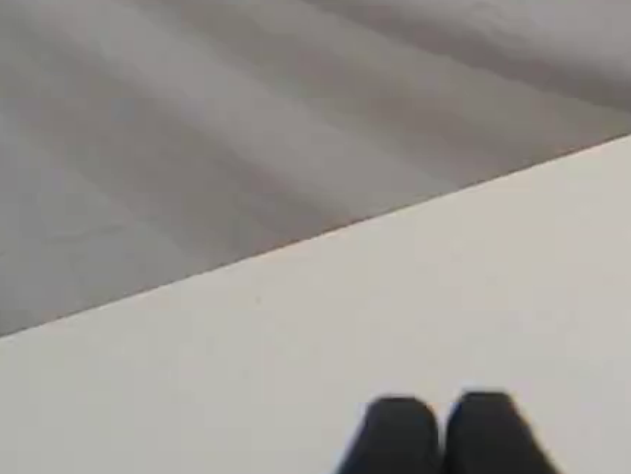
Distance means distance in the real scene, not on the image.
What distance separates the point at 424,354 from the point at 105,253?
Approximately 67.8 centimetres.
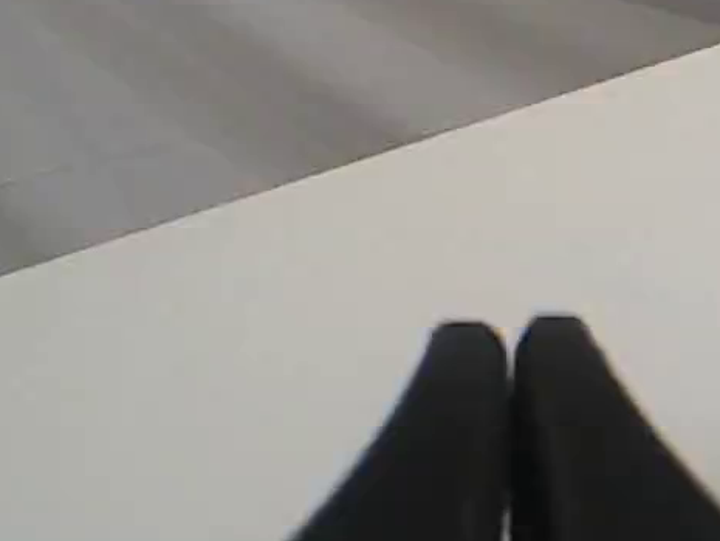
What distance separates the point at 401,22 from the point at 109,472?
Approximately 66.7 centimetres.
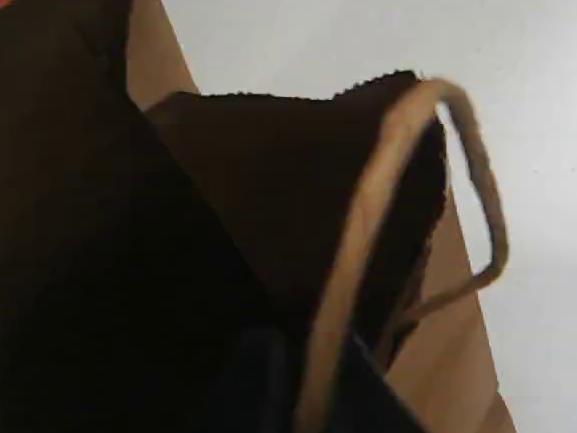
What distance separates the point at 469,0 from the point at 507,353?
Approximately 25.6 centimetres.
